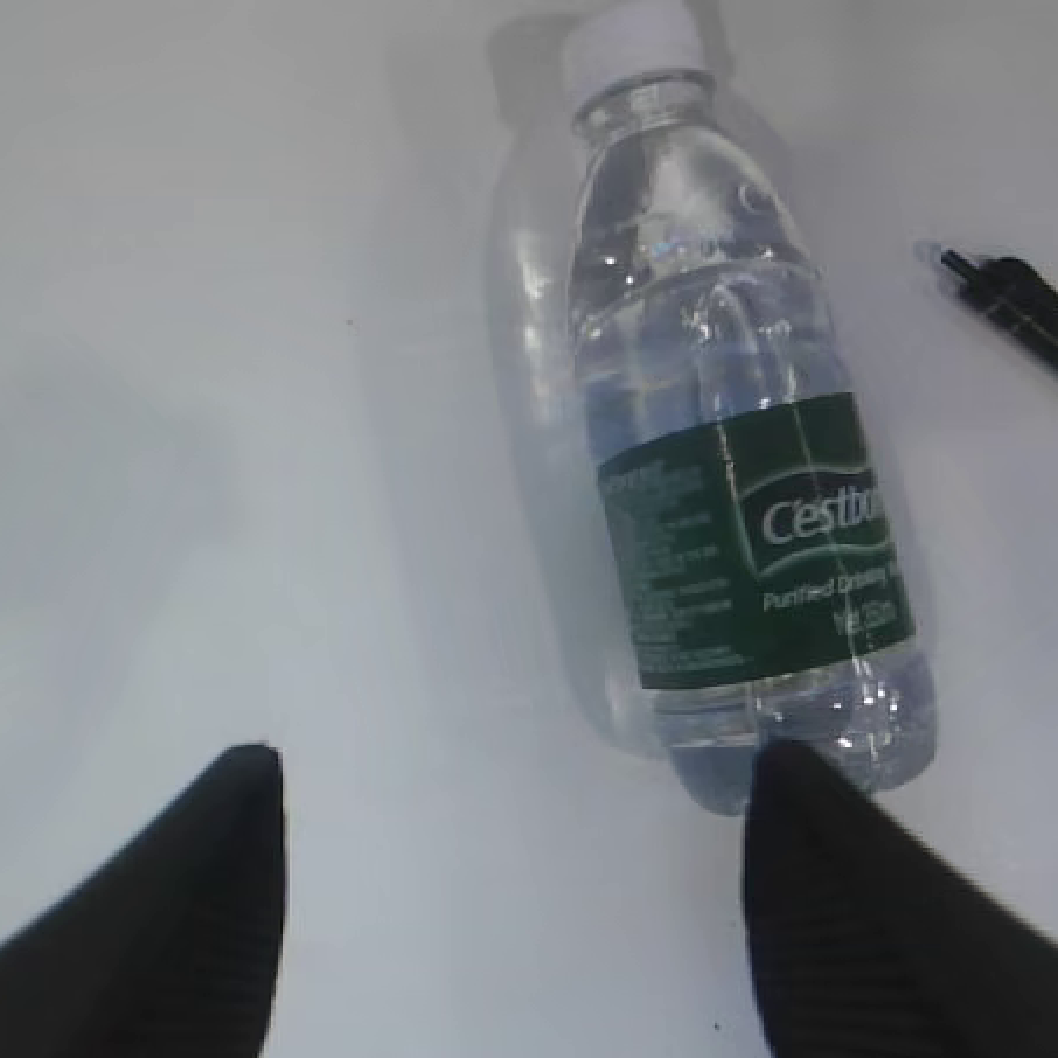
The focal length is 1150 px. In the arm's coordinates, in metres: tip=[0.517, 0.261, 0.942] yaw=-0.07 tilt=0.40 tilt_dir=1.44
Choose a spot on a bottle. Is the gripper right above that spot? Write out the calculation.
Bottle: at (769, 620)
Spot straight below the gripper: (488, 669)
Offset right in the picture: about 0.055 m
Offset up in the picture: about 0.016 m
Picture right, in the arm's axes = (cos(yaw), sin(yaw)) = (cos(-0.07), sin(-0.07)) = (0.998, -0.070)
Picture up, in the arm's axes = (-sin(yaw), cos(yaw)) = (0.070, 0.998)
Move = offset right * picture right + offset up * picture up = 0.055 * (0.998, -0.070) + 0.016 * (0.070, 0.998) = (0.056, 0.012) m
Goal = tip + move = (0.517, 0.261) + (0.056, 0.012) = (0.573, 0.273) m
Length of the move = sqrt(0.056^2 + 0.012^2) = 0.057 m
Lined up (within 0.02 m)? 0.057 >= 0.02, so no
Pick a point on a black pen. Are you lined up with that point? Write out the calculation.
Black pen: at (1003, 290)
Spot straight below the gripper: (488, 669)
Offset right in the picture: about 0.126 m
Offset up in the picture: about 0.095 m
Picture right, in the arm's axes = (cos(yaw), sin(yaw)) = (cos(-0.07), sin(-0.07)) = (0.998, -0.070)
Picture up, in the arm's axes = (-sin(yaw), cos(yaw)) = (0.070, 0.998)
Move = offset right * picture right + offset up * picture up = 0.126 * (0.998, -0.070) + 0.095 * (0.070, 0.998) = (0.132, 0.086) m
Goal = tip + move = (0.517, 0.261) + (0.132, 0.086) = (0.649, 0.347) m
Length of the move = sqrt(0.132^2 + 0.086^2) = 0.158 m
Lined up (within 0.02 m)? 0.158 >= 0.02, so no
